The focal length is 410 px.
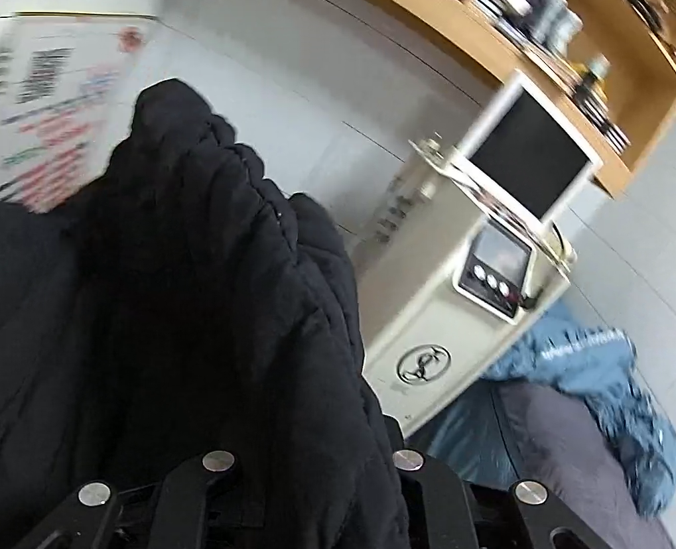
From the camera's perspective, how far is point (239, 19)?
3.416 ft

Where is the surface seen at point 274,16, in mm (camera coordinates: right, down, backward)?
(-176, -772, -1038)

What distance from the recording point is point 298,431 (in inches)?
2.73

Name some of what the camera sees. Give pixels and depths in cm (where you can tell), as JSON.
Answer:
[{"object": "jacket", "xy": [190, 311]}, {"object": "blue garment", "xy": [608, 378], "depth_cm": 120.2}, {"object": "screen", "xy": [495, 272], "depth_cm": 87.7}]

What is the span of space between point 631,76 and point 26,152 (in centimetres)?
178.2

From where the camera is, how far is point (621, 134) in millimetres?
1010

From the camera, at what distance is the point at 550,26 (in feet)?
2.752

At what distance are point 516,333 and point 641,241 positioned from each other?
1362mm

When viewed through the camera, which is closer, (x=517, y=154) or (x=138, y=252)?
(x=138, y=252)

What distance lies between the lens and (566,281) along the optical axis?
873 millimetres

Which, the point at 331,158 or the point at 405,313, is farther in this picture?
the point at 331,158

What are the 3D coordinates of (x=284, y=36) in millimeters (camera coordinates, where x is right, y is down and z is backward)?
(-147, -710, -1070)

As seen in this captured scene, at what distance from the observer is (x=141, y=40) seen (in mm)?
951

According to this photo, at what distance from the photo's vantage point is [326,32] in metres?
1.063

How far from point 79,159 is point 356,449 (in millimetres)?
1326

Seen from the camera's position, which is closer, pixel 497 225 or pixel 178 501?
pixel 178 501

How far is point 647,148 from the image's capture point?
3.117 ft

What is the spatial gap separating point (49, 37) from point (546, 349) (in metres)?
1.494
